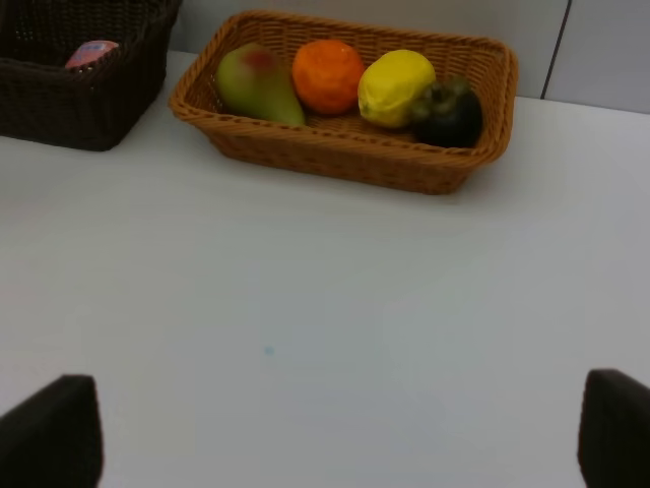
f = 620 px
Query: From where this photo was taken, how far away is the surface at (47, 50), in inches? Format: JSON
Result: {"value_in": 27.6}
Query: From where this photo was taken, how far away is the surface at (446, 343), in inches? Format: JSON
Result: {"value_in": 17.7}
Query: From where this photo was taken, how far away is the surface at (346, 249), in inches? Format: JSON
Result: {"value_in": 20.1}
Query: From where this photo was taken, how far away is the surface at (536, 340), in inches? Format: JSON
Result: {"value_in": 17.8}
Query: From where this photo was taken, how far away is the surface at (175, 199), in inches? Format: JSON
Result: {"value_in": 21.4}
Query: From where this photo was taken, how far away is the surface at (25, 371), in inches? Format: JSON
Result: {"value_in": 16.8}
